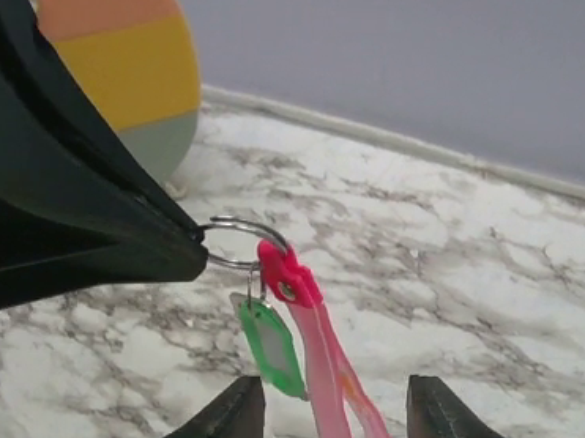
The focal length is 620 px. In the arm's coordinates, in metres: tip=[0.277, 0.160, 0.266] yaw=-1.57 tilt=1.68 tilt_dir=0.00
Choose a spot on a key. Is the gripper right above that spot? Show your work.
Key: pixel (270, 344)
Going straight down, the gripper lands: below the image
Error right in the image ≈ -0.023 m
Error up in the image ≈ 0.049 m
Image right, in the arm's axes = (cos(yaw), sin(yaw)) = (cos(-1.57), sin(-1.57)) = (0.001, -1.000)
Image up, in the arm's axes = (-sin(yaw), cos(yaw)) = (1.000, 0.001)
Move = error right × image right + error up × image up = -0.023 × (0.001, -1.000) + 0.049 × (1.000, 0.001) = (0.049, 0.023) m
Goal = tip + move = (0.277, 0.160) + (0.049, 0.023) = (0.326, 0.183) m
Length of the move = √(0.049² + 0.023²) = 0.054 m
Lined up (within 0.02 m)? 0.054 ≥ 0.02, so no
